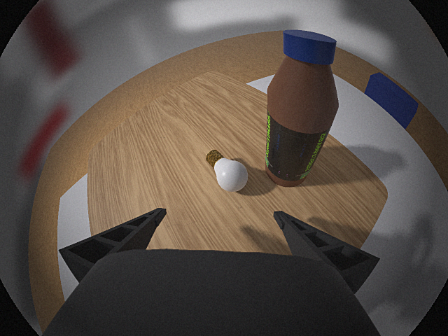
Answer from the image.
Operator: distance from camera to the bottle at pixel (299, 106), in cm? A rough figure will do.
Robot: 7 centimeters
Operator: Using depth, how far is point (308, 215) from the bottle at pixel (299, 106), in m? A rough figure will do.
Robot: 0.11 meters
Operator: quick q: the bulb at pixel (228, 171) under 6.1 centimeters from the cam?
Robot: no
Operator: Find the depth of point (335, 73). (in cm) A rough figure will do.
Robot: 167 centimeters
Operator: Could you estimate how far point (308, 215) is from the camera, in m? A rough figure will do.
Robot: 0.13 meters
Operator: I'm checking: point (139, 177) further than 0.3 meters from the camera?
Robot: no
